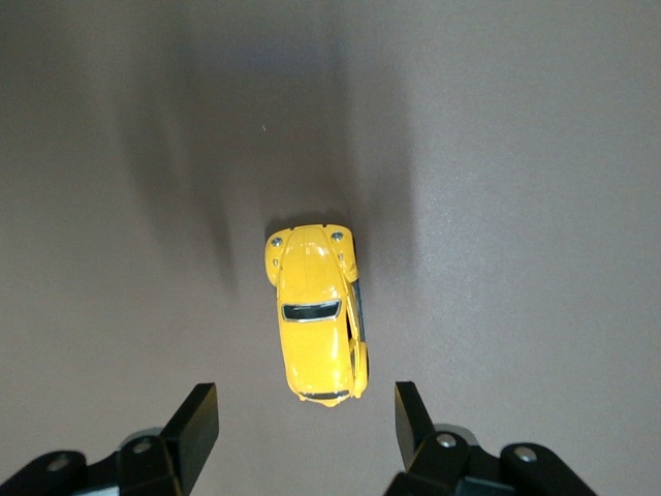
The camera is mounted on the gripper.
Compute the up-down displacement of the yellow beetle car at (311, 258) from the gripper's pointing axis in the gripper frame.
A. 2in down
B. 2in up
B.
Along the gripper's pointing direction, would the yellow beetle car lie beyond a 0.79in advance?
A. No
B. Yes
B.
